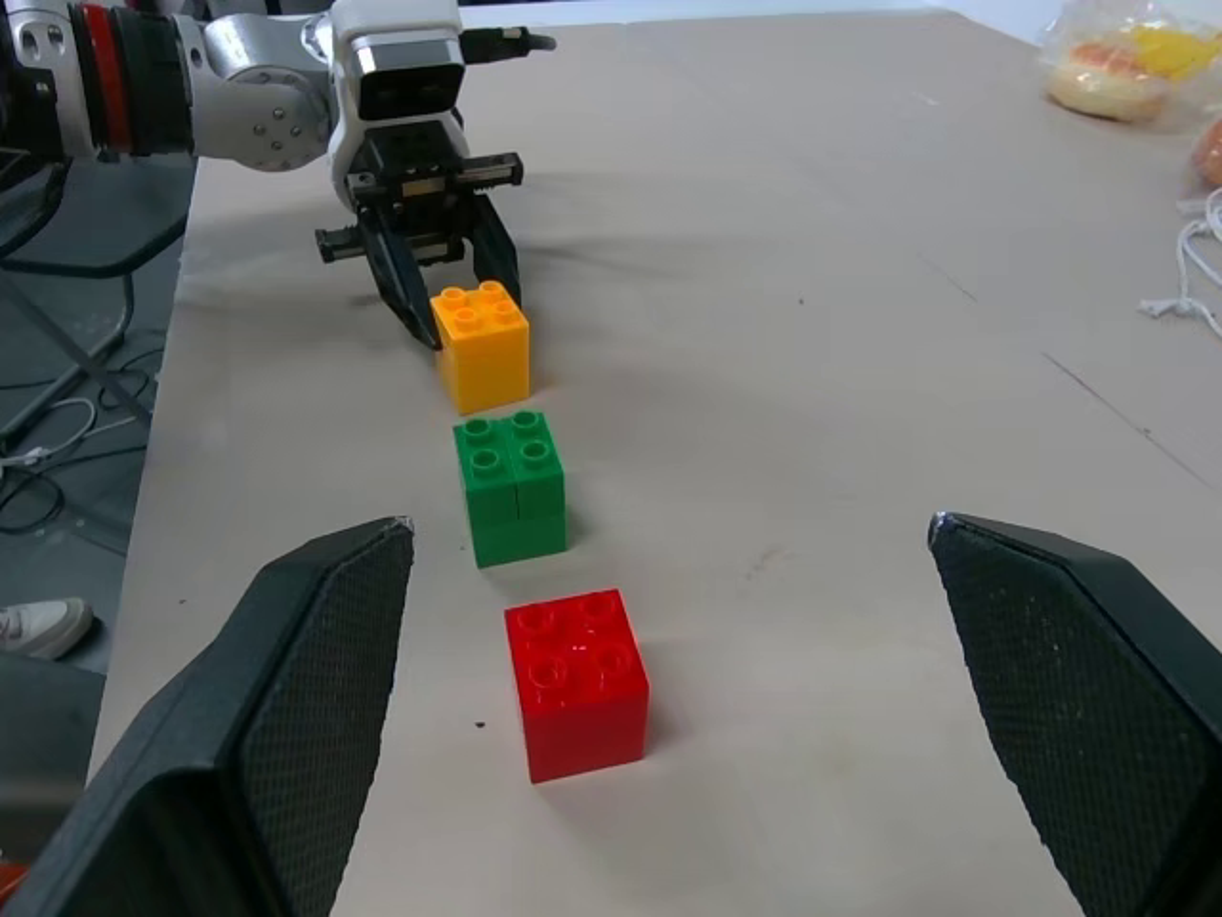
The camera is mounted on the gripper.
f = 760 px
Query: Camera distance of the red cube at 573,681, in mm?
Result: 178mm
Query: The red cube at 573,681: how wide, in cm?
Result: 3cm
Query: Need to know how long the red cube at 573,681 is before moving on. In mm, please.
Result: 45mm
